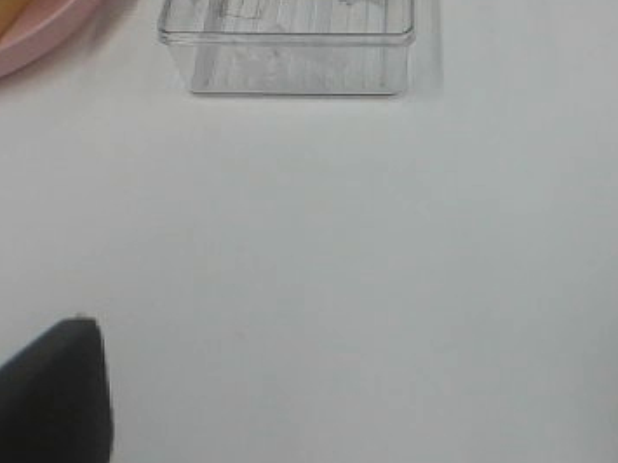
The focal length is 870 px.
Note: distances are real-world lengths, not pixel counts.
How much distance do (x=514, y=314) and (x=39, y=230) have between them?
23.2 cm

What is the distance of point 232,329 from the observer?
1.314 ft

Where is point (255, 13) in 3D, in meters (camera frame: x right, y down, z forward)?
(-0.033, -0.132, 0.517)

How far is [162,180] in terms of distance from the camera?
0.452m

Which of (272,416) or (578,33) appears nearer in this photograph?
(272,416)

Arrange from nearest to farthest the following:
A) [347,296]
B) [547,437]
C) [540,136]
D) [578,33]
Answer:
[547,437]
[347,296]
[540,136]
[578,33]

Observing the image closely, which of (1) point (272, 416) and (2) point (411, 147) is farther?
(2) point (411, 147)

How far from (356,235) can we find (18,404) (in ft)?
1.085

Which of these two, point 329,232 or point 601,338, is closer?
point 601,338

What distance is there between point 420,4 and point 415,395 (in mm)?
249

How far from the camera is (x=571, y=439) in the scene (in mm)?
360

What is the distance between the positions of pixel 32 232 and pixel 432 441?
0.218 meters

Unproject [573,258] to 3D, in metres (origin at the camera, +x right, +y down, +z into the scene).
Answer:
(0.124, 0.013, 0.406)

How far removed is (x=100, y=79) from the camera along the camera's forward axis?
0.496 meters

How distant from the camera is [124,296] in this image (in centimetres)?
41.5

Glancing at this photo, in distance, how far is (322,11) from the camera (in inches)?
20.23

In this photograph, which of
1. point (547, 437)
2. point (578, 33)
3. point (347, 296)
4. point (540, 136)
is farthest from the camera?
point (578, 33)

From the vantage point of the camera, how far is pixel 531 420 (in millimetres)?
365

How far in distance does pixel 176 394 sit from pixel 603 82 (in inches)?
10.87

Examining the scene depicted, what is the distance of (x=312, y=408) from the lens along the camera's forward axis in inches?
14.83

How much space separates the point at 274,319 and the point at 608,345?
14.8cm

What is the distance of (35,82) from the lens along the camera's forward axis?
0.497 metres

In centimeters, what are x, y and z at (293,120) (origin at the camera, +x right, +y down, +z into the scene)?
(-0.9, -6.0, 46.8)
